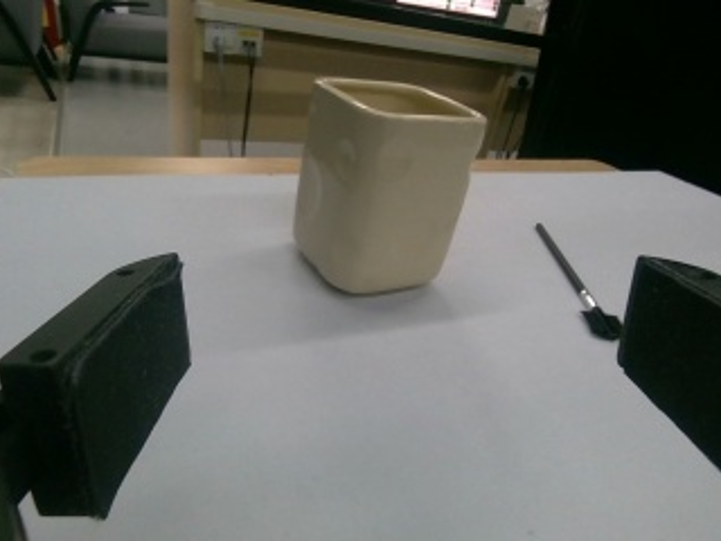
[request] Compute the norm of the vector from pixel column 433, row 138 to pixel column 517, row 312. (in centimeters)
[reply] About 13.1 centimeters, straight-line.
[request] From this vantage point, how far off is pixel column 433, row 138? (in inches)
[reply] 9.6 inches from the camera.
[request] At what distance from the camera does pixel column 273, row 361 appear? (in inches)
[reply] It's roughly 9.2 inches from the lens.
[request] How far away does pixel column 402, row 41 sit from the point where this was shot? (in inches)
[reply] Estimated at 64.1 inches.
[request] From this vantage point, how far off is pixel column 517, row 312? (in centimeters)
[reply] I'd estimate 31.2 centimeters.
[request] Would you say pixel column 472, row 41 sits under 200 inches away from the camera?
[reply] yes
